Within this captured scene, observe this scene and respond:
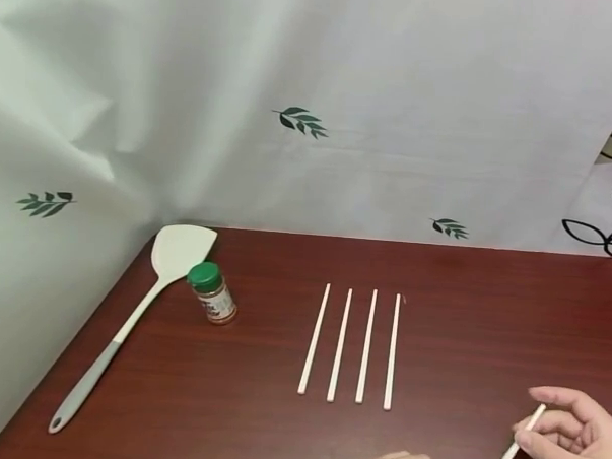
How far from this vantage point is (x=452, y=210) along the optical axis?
636 millimetres

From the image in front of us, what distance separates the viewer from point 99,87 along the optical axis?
559 mm

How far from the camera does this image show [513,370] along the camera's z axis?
0.532 metres

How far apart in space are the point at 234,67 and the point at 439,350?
0.439 meters

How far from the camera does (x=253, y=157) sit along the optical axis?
63.2 cm

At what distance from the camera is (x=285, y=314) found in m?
0.647

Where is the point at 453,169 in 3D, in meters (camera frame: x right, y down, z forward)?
(0.189, -0.085, 0.575)

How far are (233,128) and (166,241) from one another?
0.241 meters

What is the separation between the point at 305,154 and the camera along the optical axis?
0.607 m

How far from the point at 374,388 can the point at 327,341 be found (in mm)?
92

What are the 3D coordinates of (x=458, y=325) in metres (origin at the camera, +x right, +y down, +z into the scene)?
(0.200, 0.140, 0.599)

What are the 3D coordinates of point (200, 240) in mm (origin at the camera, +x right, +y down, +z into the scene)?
(-151, 17, 736)

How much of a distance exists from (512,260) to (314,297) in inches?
12.47

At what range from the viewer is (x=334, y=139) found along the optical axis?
0.577 meters

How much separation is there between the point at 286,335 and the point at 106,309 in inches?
9.90

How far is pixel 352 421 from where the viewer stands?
0.527 metres

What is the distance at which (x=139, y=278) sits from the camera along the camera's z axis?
2.382 ft
